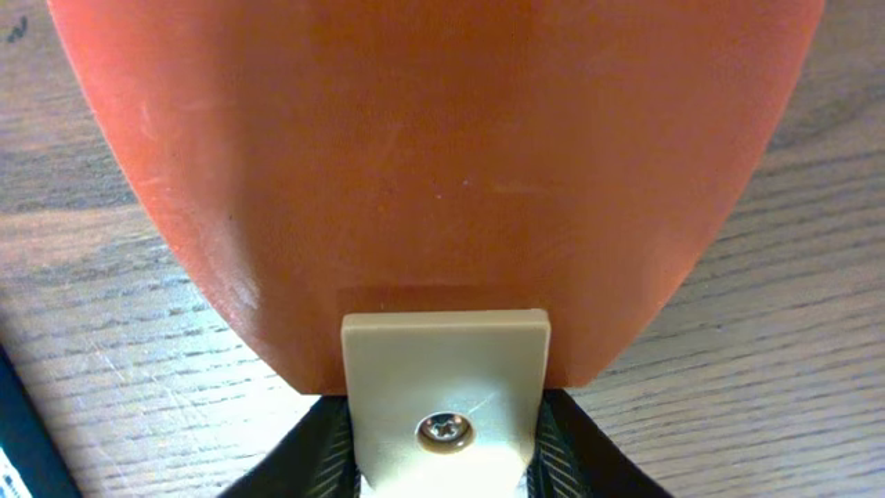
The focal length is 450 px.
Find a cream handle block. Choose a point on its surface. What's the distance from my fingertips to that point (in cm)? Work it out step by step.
Where the fingertips would meet: pixel (437, 412), depth ≈ 9.5 cm
Cream handle block: pixel (457, 361), depth ≈ 7.4 cm
Forward = object depth - fingertip depth = 7.4 - 9.5 = -2.1 cm
Right of the fingertips ≈ 0.3 cm
Down from the fingertips ≈ -1.6 cm
Total distance = sqrt(forward^2 + right^2 + down^2) = sqrt((-2.1)^2 + 0.3^2 + (-1.6)^2) = 2.7 cm
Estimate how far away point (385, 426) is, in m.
0.079
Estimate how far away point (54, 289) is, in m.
0.082
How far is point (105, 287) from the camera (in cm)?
8.3
